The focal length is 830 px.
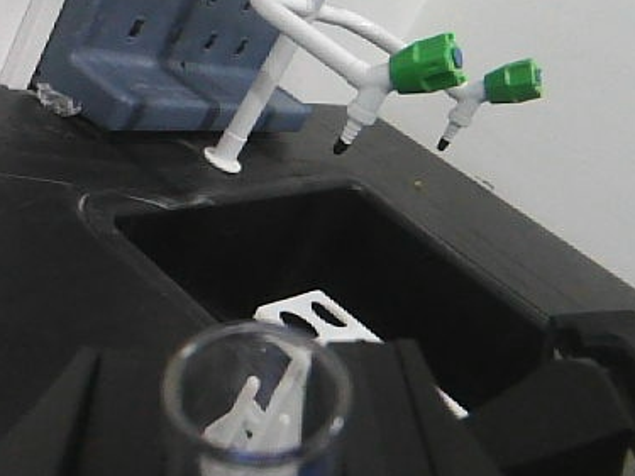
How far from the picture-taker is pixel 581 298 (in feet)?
3.70

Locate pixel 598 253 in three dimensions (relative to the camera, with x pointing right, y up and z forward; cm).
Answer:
(40.7, -2.1, 127.0)

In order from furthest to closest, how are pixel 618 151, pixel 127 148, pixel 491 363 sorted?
pixel 618 151, pixel 491 363, pixel 127 148

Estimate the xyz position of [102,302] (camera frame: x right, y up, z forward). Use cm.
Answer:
(-14.1, -4.3, 54.4)

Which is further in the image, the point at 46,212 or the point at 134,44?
the point at 134,44

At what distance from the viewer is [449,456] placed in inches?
3.57

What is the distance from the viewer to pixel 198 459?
0.281 ft

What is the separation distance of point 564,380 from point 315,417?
3.41 inches

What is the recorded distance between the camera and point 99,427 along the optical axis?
9.2 centimetres

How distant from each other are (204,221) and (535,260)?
577 mm

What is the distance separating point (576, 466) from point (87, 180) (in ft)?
1.93

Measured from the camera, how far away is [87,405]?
0.310 ft

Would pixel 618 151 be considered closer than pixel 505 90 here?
No

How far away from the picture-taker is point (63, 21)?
73.9cm

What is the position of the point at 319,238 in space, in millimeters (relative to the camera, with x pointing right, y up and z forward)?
(2, 0, 1014)

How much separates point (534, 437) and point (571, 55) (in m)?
1.18

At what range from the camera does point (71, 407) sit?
0.307ft

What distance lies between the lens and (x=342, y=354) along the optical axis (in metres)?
0.10

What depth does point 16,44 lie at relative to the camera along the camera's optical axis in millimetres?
748

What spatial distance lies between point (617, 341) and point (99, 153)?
2.044 feet

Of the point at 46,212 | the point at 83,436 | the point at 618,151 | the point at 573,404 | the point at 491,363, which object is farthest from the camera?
the point at 618,151

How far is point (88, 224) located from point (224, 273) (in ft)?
0.53

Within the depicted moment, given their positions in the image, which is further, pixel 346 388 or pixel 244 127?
pixel 244 127
